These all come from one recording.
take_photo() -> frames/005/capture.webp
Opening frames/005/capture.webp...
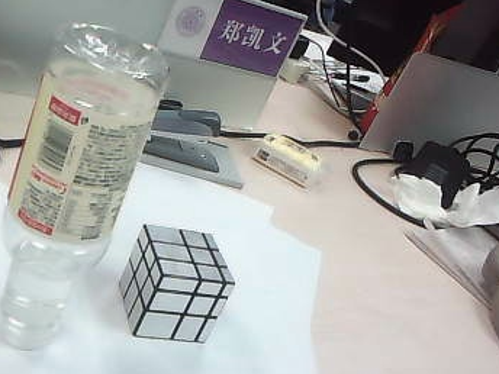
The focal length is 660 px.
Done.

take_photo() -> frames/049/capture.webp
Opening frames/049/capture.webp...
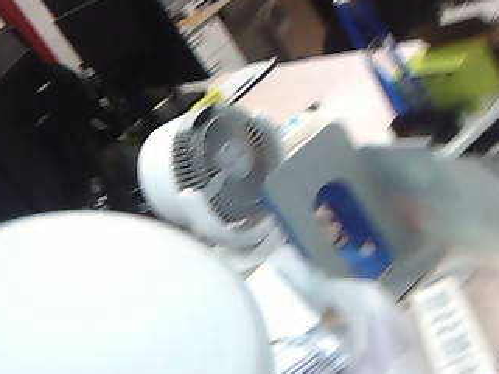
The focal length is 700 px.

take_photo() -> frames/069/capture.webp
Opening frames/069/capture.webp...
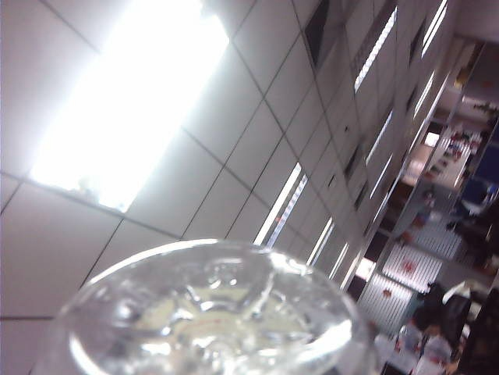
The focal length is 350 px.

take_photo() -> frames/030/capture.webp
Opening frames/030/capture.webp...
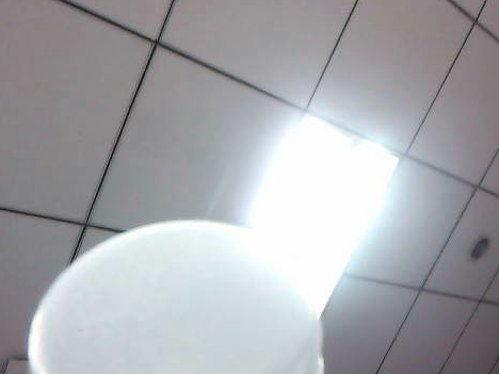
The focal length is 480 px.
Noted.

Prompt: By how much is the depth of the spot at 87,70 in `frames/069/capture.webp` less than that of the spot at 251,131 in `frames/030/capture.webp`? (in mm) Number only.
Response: 247

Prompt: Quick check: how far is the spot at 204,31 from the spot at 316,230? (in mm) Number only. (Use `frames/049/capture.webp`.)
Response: 2918

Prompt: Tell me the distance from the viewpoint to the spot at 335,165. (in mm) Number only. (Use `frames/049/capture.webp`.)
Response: 970

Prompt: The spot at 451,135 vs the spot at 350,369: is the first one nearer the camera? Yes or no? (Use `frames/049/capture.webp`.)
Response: no

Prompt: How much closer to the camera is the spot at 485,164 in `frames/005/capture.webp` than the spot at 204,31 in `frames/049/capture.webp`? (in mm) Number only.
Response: 2609

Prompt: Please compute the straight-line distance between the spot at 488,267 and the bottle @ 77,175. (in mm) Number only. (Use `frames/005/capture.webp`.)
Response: 553

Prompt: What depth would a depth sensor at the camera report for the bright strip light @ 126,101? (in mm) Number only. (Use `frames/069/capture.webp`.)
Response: 1618

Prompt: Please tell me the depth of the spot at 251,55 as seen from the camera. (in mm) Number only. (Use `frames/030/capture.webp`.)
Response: 1561

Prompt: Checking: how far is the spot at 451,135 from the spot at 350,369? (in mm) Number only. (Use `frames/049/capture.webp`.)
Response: 400

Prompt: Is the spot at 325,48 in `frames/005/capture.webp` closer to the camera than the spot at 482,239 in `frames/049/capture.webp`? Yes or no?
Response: no

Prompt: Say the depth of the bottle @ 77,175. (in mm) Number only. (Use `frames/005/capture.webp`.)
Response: 332

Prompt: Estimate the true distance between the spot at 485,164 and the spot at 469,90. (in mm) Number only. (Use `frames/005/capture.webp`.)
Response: 148

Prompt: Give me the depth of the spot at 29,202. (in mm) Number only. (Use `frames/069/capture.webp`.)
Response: 1463

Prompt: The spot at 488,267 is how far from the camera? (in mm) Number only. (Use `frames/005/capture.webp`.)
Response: 754

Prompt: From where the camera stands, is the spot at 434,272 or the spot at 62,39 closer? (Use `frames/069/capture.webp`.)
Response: spot at 62,39

